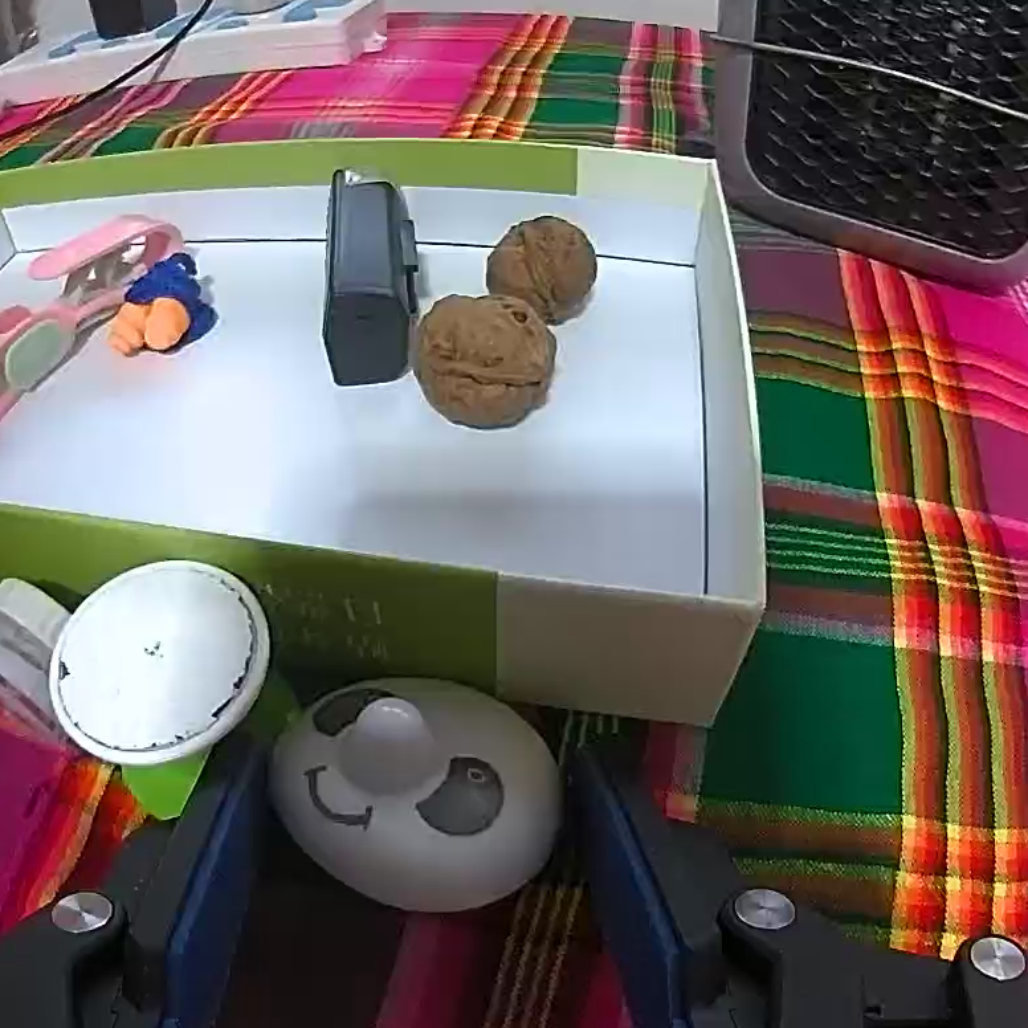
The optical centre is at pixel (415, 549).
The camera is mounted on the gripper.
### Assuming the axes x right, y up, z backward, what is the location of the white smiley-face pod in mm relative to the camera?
(0, -32, -106)

